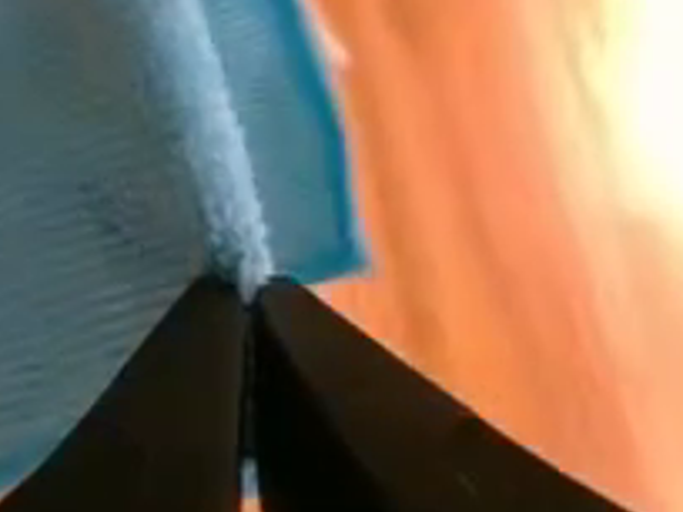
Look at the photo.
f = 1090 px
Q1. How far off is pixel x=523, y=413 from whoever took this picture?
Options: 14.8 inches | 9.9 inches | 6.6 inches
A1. 9.9 inches

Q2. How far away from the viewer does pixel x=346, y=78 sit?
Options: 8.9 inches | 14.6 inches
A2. 8.9 inches

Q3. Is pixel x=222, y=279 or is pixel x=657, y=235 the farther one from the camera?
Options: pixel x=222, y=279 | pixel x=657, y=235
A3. pixel x=657, y=235

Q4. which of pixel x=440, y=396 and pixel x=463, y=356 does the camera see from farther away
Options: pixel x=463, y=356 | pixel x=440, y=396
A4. pixel x=463, y=356

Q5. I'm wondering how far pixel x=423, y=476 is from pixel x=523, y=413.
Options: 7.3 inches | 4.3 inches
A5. 7.3 inches

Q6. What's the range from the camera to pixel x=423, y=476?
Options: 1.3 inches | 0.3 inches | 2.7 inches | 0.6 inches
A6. 2.7 inches

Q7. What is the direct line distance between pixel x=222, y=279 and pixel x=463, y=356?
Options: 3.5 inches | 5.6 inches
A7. 5.6 inches

